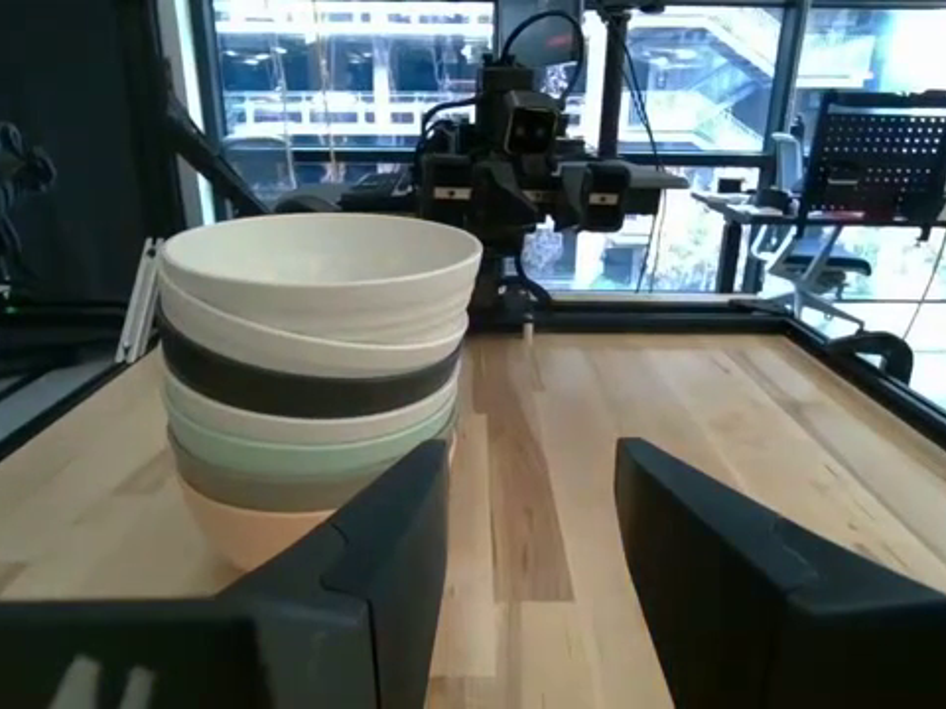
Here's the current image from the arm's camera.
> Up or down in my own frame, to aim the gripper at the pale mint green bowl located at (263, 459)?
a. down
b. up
a.
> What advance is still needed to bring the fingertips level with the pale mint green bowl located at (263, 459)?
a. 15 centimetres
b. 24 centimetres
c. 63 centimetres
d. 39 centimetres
a.
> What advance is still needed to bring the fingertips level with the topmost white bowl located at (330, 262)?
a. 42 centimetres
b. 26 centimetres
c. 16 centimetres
b.
